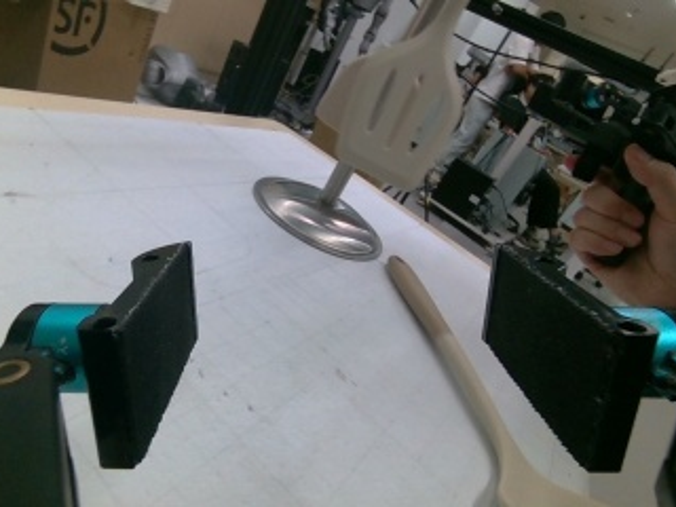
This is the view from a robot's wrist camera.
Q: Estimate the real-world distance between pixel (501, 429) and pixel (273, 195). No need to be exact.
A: approximately 0.28 m
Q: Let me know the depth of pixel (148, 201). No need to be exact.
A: approximately 0.34 m
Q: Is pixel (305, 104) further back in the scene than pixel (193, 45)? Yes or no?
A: yes
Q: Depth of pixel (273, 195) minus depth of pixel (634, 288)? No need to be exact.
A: approximately 0.08 m
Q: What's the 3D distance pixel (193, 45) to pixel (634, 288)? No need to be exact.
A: approximately 3.25 m
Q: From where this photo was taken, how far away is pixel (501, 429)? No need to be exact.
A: approximately 0.30 m
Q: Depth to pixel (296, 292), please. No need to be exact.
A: approximately 0.34 m
